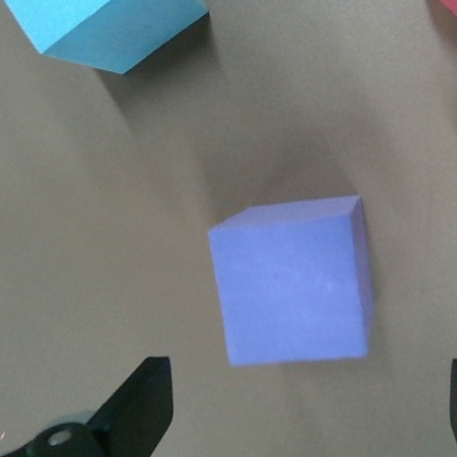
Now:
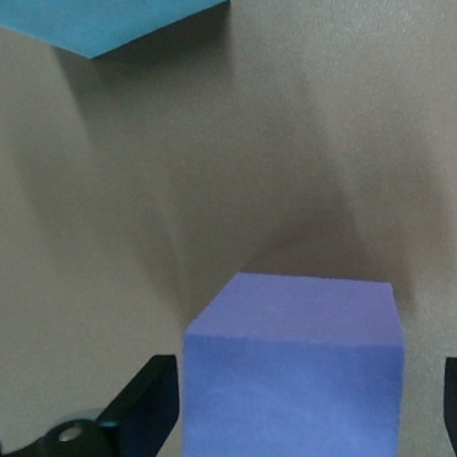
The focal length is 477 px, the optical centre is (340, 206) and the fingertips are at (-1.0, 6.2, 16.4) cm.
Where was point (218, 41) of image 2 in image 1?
[207, 43]
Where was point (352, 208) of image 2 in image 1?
[321, 145]
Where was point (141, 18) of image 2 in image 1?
[150, 39]
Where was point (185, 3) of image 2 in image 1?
[178, 21]
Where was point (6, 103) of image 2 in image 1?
[71, 115]
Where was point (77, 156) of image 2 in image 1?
[124, 143]
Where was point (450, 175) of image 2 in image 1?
[388, 107]
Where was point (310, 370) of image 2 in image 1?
[292, 242]
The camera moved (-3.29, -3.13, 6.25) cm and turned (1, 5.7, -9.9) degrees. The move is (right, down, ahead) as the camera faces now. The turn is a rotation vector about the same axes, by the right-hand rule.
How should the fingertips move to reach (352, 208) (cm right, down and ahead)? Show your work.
Match in image 1: (321, 145)
Lens distortion: small
Corrected for the turn = (321, 145) rotated by (-1, -5.7, 9.9) degrees = (284, 146)
Disparity in x = 284 - 352 = -68 px
Pixels from centre = 284 - 340 = -56 px
Depth = (focal length · move right - pixels from centre · move ahead) / disparity = (477 · (-3.29) - (-56) · 6.25) / (-68) = (-1569.33 - (-350)) / (-68) = -1219.33 / (-68) = 17.9 cm
Right of the camera = (x - centre x) · depth / focal length = (352 - 340) · 17.9 / 477 = 0.5 cm
Down from the camera = (y - centre y) · depth / focal length = (208 - 206) · 17.9 / 477 = 0.1 cm
From the fingertips = (right, down, depth) - fingertips = (0.5, 0.1, 17.9) - (-1.0, 6.2, 16.4) = (1.5, -6.1, 1.5) cm
Between the fingers? no
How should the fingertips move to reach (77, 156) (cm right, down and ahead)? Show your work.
Match in image 1: (124, 143)
Lens distortion: small
Corrected for the turn = (124, 143) rotated by (-1, -5.7, 9.9) degrees = (79, 106)
Disparity in y = 106 - 156 = -50 px
Pixels from centre = 106 - 206 = -100 px
Depth = (focal length · move down - pixels from centre · move ahead) / disparity = (477 · (-3.13) - (-100) · 6.25) / (-50) = (-1493.01 - (-625)) / (-50) = -868.01 / (-50) = 17.4 cm
Right of the camera = (x - centre x) · depth / focal length = (77 - 340) · 17.4 / 477 = -9.6 cm
Down from the camera = (y - centre y) · depth / focal length = (156 - 206) · 17.4 / 477 = -1.8 cm
From the fingertips = (right, down, depth) - fingertips = (-9.6, -1.8, 17.4) - (-1.0, 6.2, 16.4) = (-8.6, -8.0, 1.0) cm
Between the fingers? no
